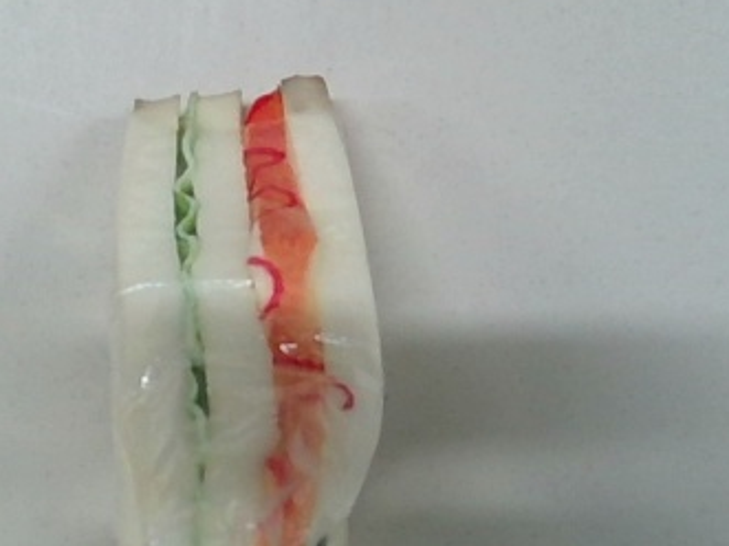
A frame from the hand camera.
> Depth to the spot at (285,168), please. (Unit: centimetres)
16.4 cm.
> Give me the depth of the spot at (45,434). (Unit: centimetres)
22.0 cm.
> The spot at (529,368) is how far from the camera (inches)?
9.2 in.
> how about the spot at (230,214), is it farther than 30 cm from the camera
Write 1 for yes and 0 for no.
0
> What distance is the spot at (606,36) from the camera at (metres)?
0.230 m.
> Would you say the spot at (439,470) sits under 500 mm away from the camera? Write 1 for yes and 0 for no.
1
